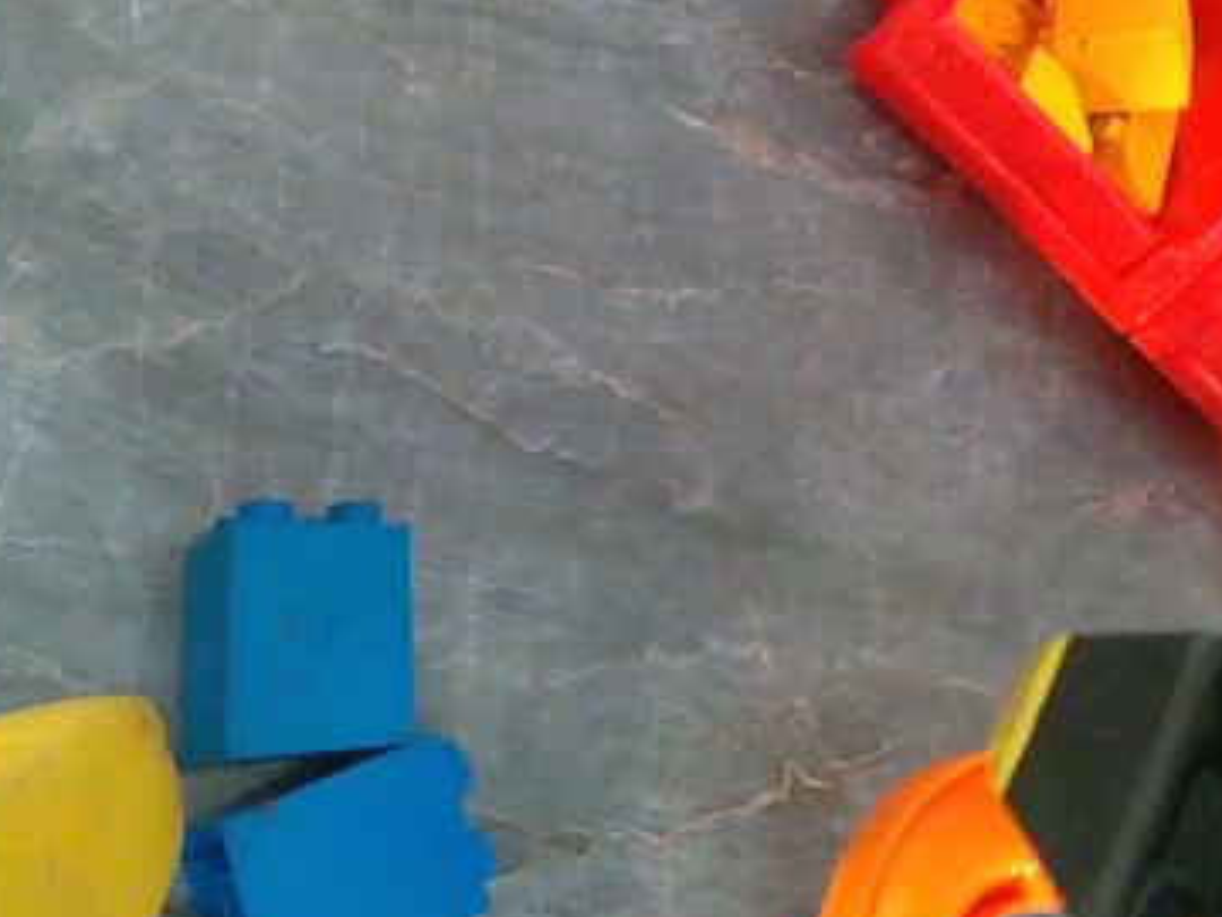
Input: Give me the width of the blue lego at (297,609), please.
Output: My estimate is 0.039 m.
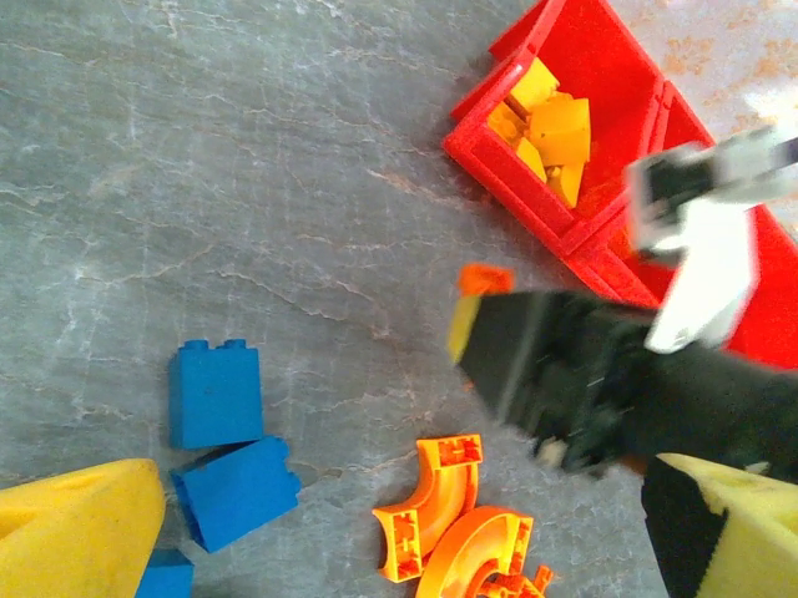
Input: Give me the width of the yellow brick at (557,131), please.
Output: My estimate is 0.043 m.
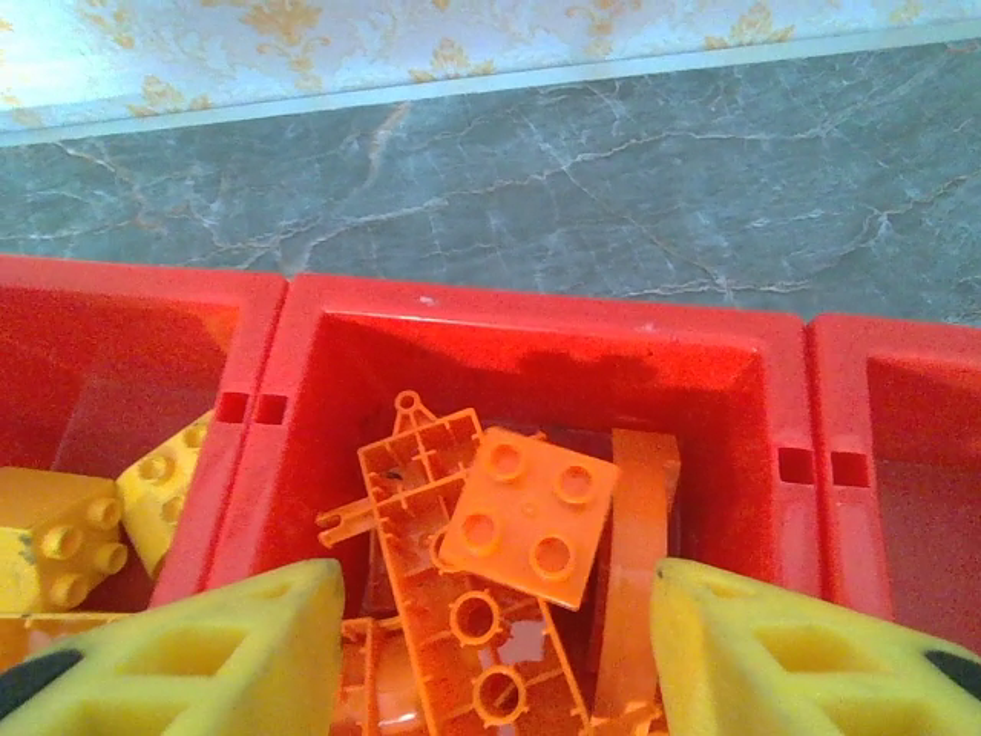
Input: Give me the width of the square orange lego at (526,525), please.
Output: My estimate is 0.031 m.
